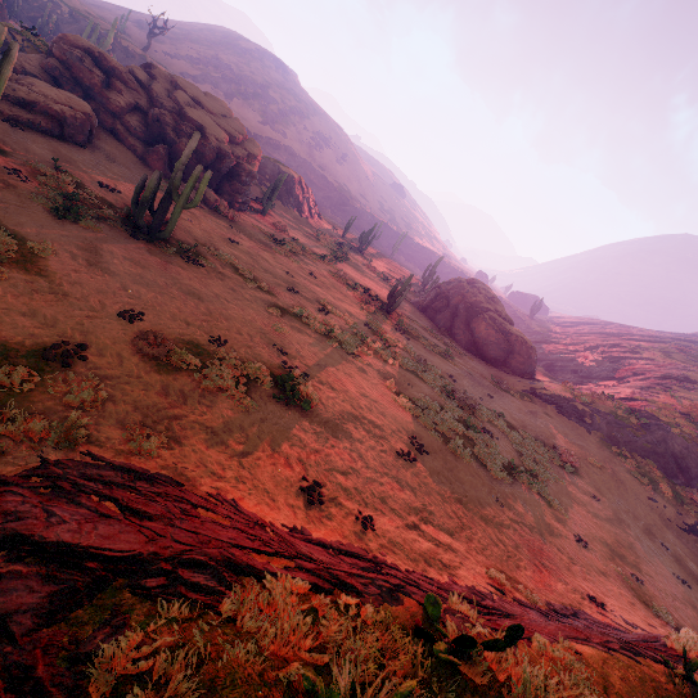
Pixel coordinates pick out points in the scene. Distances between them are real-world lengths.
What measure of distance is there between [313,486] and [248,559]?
4538mm

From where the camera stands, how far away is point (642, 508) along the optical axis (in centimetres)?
2032

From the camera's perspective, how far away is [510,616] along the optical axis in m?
5.91

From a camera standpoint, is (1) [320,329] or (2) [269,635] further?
(1) [320,329]

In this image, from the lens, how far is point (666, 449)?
2546cm

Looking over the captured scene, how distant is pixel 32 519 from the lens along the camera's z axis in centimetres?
350

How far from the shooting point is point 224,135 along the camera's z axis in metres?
25.3

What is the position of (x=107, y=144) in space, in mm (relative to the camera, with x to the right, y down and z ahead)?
(-11880, -10130, 20344)

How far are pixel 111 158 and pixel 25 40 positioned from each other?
10.6 meters

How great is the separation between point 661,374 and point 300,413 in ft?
140

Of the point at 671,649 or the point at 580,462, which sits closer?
the point at 671,649

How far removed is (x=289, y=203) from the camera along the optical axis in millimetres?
40467

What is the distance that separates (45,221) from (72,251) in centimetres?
151

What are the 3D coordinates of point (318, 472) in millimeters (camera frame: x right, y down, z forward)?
(-629, 2565, 8831)

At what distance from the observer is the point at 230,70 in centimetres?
7050

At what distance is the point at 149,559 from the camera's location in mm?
3282

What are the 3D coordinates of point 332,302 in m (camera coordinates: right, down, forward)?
(-0.81, -2.40, 20.87)

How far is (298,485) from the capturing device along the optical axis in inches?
319

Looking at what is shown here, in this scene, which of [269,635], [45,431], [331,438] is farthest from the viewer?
[331,438]

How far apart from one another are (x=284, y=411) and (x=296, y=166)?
6550 cm

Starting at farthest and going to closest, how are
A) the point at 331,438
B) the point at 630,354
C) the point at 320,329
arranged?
the point at 630,354 → the point at 320,329 → the point at 331,438

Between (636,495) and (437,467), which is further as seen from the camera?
(636,495)

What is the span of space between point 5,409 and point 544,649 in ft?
24.0
